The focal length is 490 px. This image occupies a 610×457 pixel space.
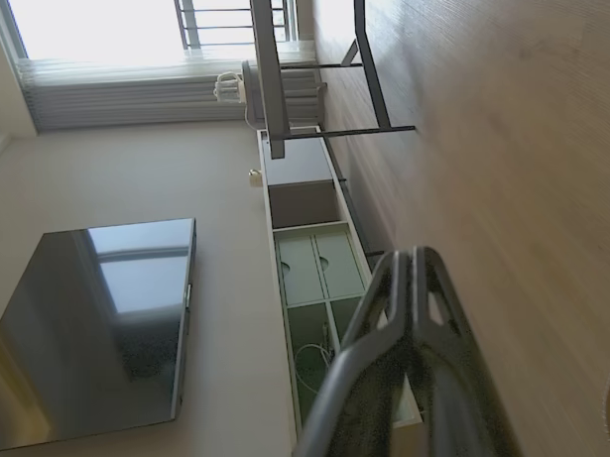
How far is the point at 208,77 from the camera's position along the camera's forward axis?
325.4 centimetres

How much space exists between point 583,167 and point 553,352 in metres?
0.36

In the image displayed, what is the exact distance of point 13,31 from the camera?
3.21 m

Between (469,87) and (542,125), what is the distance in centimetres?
31.2

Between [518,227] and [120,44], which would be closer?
[518,227]

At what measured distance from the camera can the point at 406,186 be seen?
1669mm

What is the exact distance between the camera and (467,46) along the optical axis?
1.04 meters

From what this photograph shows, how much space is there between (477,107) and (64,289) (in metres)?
1.70

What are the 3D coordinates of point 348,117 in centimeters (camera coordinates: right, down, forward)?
(22.5, -57.5, 250.6)

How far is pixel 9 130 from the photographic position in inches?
130.03

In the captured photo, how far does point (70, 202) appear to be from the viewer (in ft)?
8.92

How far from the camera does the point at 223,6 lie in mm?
3241

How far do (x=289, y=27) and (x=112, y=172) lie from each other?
145.7cm

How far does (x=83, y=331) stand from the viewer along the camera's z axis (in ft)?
6.20

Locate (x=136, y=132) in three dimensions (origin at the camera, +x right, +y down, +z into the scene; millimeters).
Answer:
(-1040, -616, 3303)

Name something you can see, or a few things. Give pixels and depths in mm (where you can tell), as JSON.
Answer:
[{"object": "wall television", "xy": [80, 332], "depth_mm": 1883}, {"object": "dark-legged desk", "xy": [314, 15]}, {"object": "low cabinet", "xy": [314, 275], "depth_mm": 1817}]

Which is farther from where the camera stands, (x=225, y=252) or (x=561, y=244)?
(x=225, y=252)

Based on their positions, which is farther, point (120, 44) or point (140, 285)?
point (120, 44)
